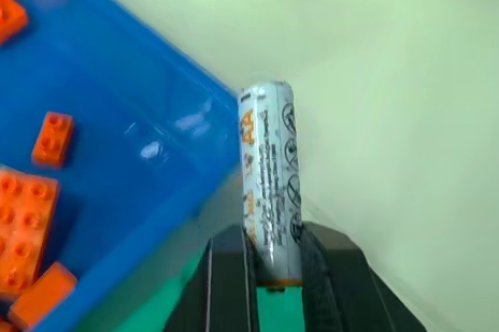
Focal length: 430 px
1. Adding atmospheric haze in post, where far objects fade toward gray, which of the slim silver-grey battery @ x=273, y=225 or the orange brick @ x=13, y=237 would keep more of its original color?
The slim silver-grey battery.
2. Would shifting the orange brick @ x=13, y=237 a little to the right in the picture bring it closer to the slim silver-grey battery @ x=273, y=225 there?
Yes.
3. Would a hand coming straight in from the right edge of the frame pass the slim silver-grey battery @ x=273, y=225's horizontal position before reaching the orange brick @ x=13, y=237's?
Yes.
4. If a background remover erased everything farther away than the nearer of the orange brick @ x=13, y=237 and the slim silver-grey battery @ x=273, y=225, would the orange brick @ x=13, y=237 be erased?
Yes.
